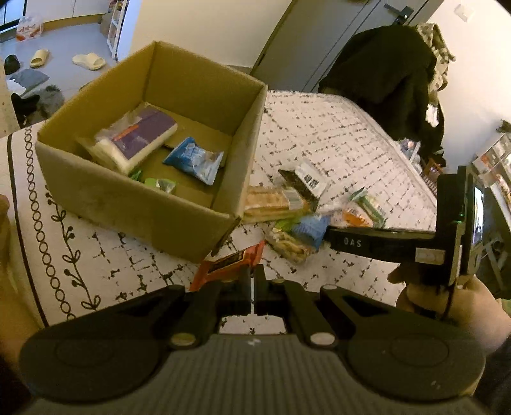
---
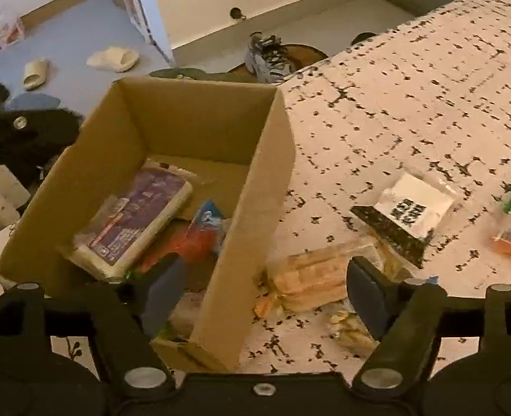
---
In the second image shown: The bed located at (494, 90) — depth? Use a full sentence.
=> Measured from the camera, the bed located at (494, 90) is 14.7 inches away.
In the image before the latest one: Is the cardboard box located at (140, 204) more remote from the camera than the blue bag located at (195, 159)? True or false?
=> false
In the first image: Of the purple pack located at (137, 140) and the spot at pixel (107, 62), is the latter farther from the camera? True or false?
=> true
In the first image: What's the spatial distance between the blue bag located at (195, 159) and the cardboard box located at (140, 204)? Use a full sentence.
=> The blue bag located at (195, 159) and the cardboard box located at (140, 204) are 4.4 inches apart.
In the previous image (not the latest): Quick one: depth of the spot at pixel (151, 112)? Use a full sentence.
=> Looking through the camera, the spot at pixel (151, 112) is about 8.9 inches away.
